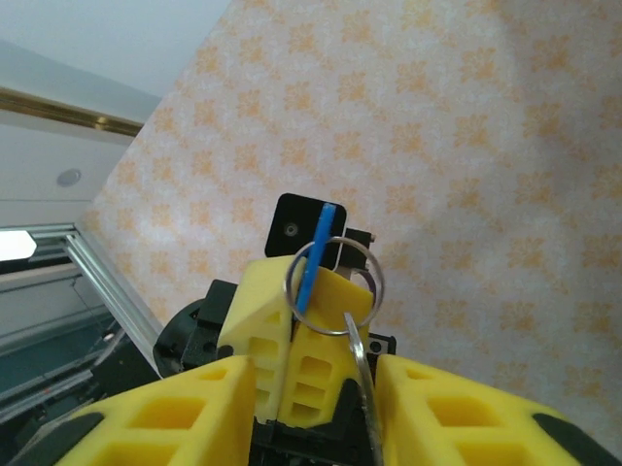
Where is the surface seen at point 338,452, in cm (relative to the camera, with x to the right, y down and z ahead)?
(0.9, 8.8, 14.9)

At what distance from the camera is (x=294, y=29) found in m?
0.643

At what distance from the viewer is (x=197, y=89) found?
0.713m

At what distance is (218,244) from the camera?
71.9 centimetres

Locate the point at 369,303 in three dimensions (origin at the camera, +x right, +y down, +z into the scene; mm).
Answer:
(19, 26, 133)

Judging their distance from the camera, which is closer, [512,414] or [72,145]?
[512,414]

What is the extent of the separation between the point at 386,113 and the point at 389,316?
1.074 feet

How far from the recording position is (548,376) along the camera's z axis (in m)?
0.550

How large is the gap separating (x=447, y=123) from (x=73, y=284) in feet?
14.520

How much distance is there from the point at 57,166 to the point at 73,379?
127.31 inches

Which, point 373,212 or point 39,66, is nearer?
point 373,212

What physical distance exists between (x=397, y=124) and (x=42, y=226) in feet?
2.387

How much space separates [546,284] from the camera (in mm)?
544

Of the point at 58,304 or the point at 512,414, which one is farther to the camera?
the point at 58,304

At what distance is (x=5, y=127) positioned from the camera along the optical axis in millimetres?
1720

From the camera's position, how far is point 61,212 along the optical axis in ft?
7.979

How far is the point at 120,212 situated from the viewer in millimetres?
793
